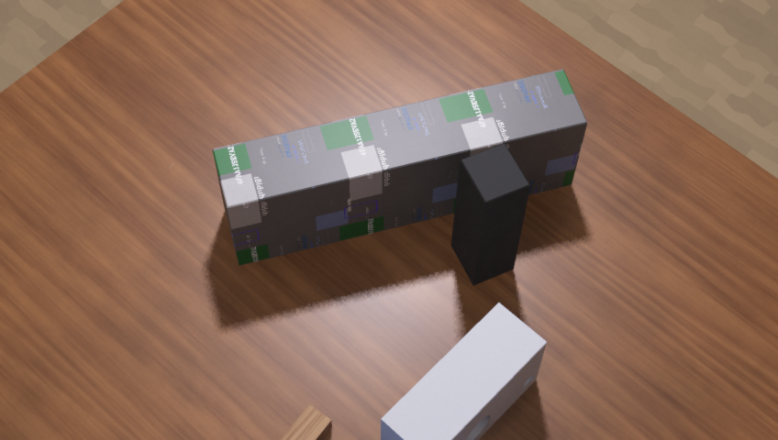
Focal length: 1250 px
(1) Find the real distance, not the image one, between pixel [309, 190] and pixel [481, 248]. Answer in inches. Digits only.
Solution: 5
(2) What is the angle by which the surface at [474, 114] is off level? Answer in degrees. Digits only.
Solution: 0
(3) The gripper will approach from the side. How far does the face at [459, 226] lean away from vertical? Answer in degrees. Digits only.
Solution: 0
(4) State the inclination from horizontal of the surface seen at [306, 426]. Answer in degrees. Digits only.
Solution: 0
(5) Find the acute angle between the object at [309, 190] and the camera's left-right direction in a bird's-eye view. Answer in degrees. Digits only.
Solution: 16
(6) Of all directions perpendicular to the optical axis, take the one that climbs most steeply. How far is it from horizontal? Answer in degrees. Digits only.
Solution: 30
